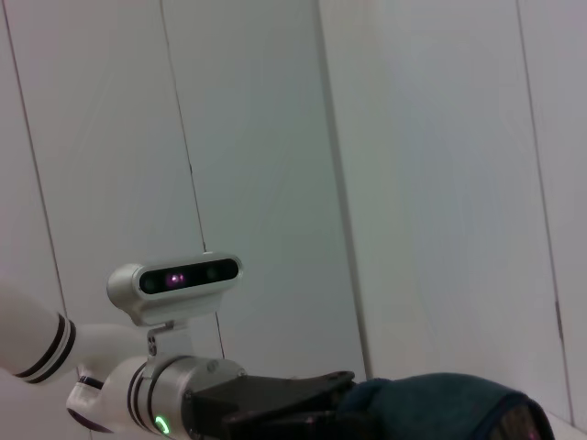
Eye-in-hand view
<question>How far back from the lens is the surface at (535, 25) in feet? Number only.</question>
<answer>1.9</answer>
<question>How far back from the lens is the surface at (62, 176) in feet? Number only.</question>
<answer>4.5</answer>
<question>How far back from the lens is the surface at (118, 224) in feet? Number only.</question>
<answer>4.5</answer>
<question>How far back from the lens is the surface at (58, 181) in feet? Number only.</question>
<answer>4.5</answer>
<question>How far back from the lens is the surface at (37, 409) in feet? Number only.</question>
<answer>4.7</answer>
<question>How far back from the lens is the surface at (399, 119) in feet? Number only.</question>
<answer>3.0</answer>
